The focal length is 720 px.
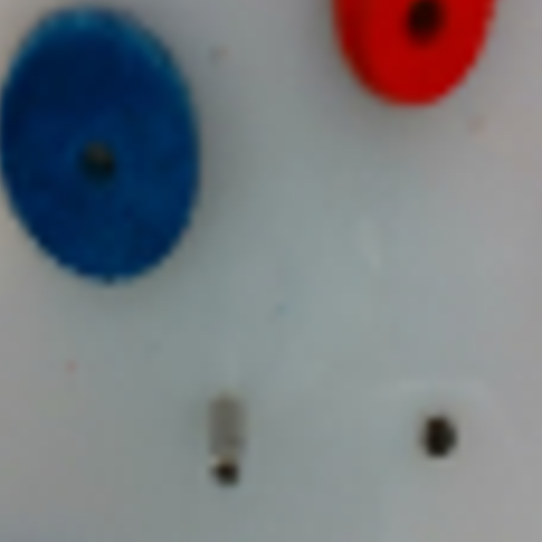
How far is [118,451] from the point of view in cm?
39.2

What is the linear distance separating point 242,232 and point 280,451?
0.129m

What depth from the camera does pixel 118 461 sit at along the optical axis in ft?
1.291

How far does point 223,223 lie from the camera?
0.343 m

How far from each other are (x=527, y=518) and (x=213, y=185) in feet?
0.889

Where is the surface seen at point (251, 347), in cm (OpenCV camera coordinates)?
(-1.0, 3.9, 36.7)

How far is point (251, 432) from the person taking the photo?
38.7 centimetres

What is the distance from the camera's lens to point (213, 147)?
0.328 metres

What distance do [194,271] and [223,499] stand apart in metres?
0.143

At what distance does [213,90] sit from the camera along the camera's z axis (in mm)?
316

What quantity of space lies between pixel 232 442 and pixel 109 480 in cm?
8.1

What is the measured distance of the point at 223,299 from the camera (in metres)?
0.357

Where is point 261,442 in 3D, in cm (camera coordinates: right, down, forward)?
(-0.5, 9.4, 38.9)

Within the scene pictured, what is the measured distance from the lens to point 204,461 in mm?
394
